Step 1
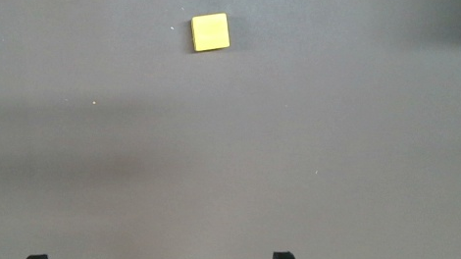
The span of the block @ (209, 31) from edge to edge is five centimetres.
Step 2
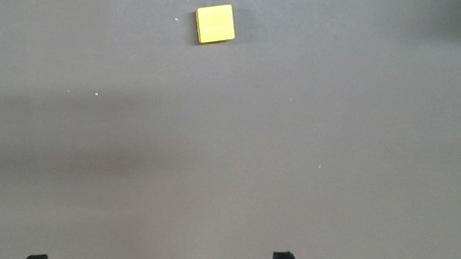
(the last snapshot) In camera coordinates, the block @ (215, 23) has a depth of fifty-five centimetres.
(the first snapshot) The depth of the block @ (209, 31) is fifty-six centimetres.
